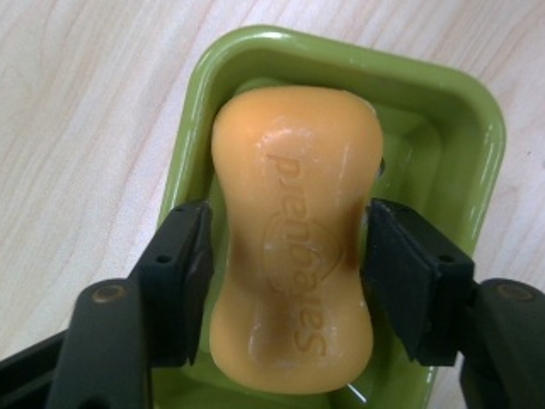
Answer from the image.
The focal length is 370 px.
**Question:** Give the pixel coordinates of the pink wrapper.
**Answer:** not in frame

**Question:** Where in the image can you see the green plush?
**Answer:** no green plush visible

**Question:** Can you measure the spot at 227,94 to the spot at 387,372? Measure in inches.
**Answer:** approx. 4.1in

